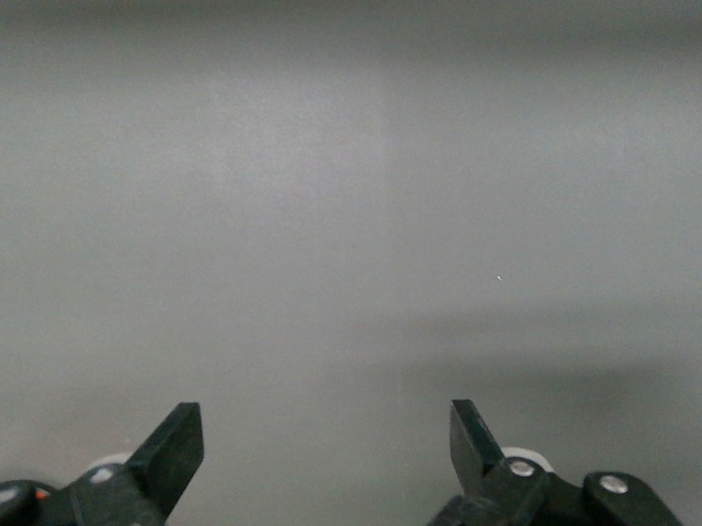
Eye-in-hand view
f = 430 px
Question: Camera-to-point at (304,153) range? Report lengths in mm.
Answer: 530

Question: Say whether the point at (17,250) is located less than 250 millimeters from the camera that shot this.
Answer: No.

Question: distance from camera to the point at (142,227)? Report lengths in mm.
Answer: 546

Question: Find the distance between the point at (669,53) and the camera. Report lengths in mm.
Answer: 506

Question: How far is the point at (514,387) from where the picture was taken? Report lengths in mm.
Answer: 562

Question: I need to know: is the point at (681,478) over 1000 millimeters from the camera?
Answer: No.

